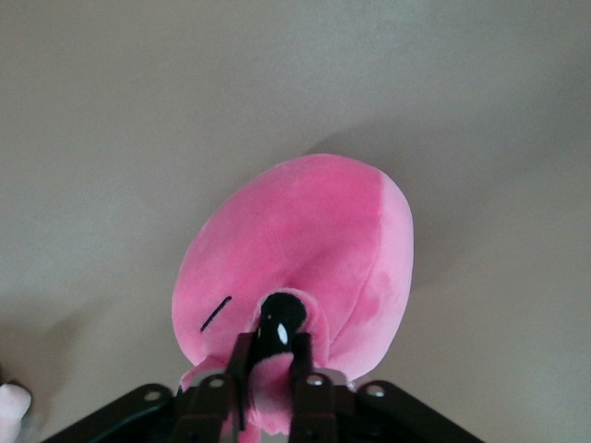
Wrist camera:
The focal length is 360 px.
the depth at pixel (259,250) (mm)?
176
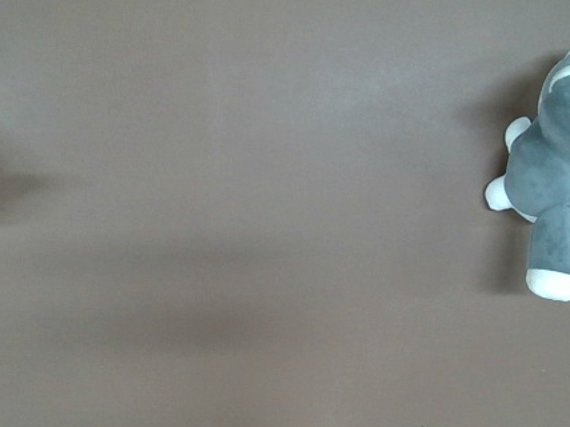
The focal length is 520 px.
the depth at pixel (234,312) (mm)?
659
